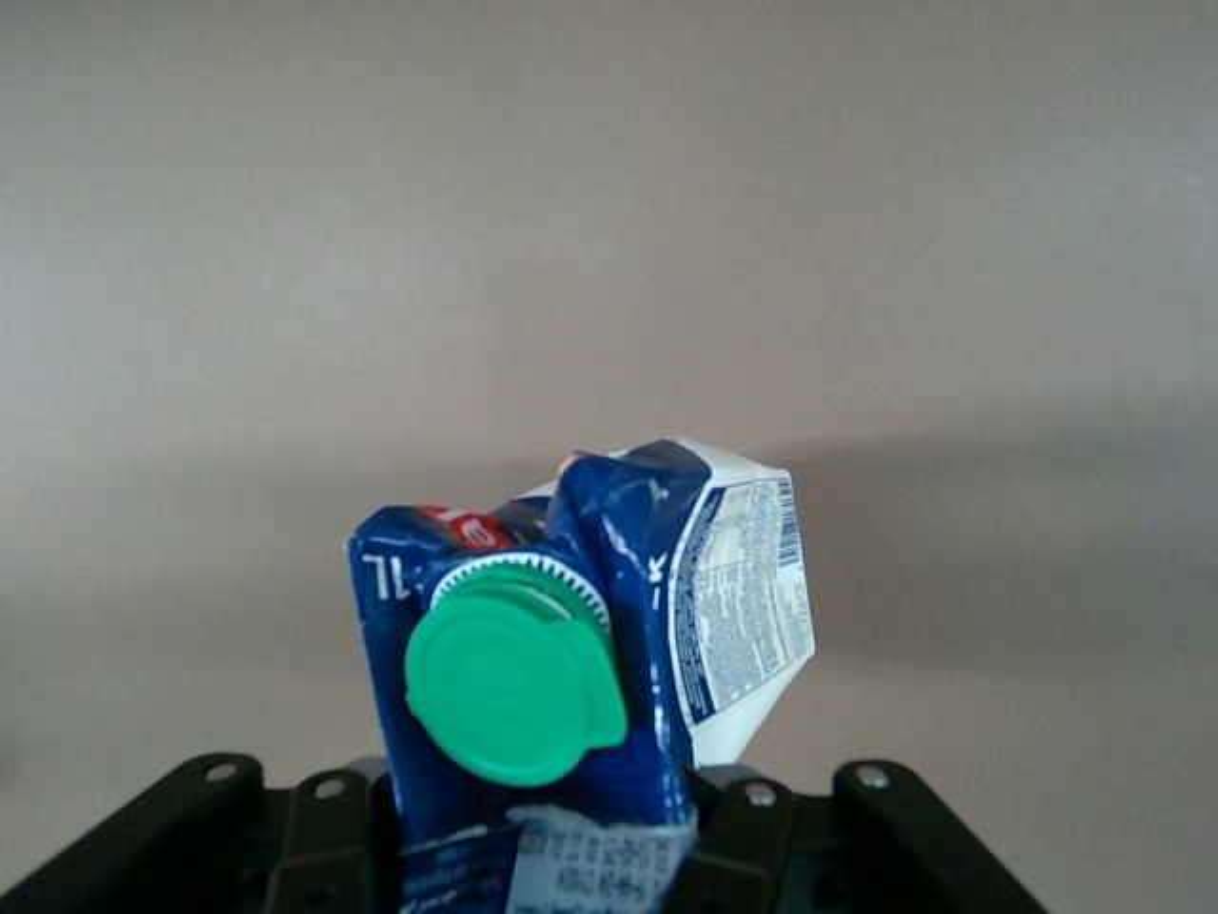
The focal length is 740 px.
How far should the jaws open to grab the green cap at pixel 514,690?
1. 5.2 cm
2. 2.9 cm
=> 2
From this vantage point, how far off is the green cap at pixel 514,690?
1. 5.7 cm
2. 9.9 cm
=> 2
